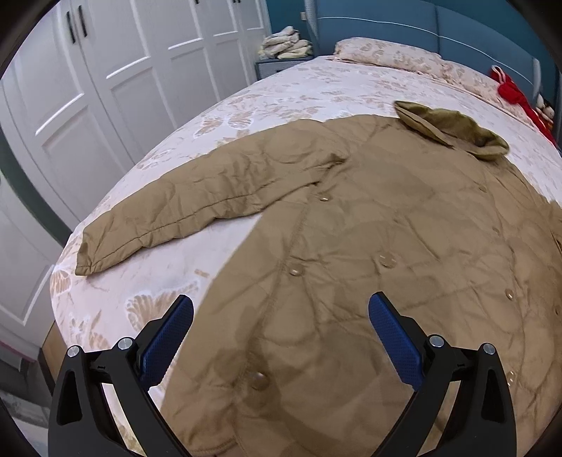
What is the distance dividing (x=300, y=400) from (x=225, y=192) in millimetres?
237

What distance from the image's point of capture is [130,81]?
0.652 m

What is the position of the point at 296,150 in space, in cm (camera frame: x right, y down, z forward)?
(2.1, -12.2, 29.2)

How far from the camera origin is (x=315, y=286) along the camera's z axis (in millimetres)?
167

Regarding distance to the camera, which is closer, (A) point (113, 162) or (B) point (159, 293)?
(B) point (159, 293)

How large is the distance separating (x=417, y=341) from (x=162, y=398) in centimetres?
20.2

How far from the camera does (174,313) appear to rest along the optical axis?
0.289 ft

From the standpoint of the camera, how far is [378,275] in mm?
161

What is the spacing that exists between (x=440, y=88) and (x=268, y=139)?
96.9 centimetres

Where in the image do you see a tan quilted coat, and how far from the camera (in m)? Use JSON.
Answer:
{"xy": [369, 239], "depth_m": 0.185}

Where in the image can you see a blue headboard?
(403, 31)

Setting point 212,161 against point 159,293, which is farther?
point 212,161

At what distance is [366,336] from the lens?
0.431ft

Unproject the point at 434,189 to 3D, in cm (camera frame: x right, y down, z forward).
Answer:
(18.3, -5.6, 21.1)

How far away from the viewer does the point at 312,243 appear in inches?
7.75

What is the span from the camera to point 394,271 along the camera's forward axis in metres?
0.160

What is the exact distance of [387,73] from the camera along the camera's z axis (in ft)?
2.380

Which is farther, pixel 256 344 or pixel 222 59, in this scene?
pixel 222 59

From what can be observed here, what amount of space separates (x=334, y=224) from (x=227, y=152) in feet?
0.680

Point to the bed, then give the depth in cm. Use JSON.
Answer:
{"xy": [316, 84], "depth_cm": 59.3}
